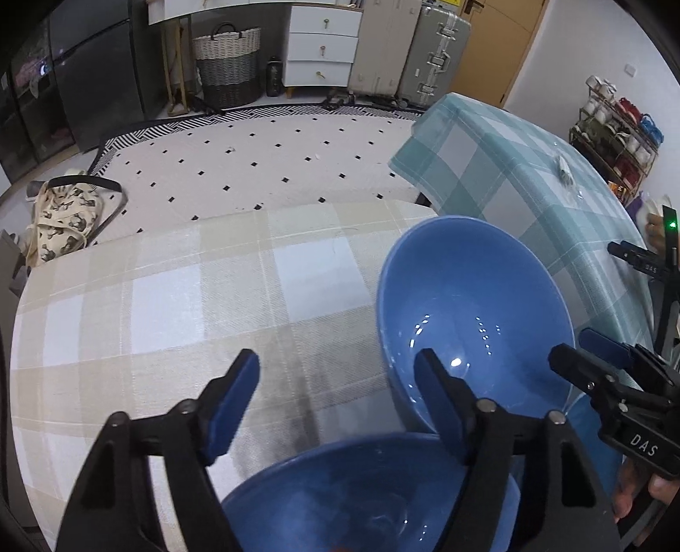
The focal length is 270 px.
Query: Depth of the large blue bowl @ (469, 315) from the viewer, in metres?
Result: 0.208
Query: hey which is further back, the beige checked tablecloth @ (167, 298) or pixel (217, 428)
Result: beige checked tablecloth @ (167, 298)
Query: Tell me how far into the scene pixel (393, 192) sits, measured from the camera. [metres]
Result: 0.867
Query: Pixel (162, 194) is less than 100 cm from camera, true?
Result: Yes.
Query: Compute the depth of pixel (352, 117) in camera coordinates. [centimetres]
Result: 114.1
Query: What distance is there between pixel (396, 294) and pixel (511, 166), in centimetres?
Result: 28.6
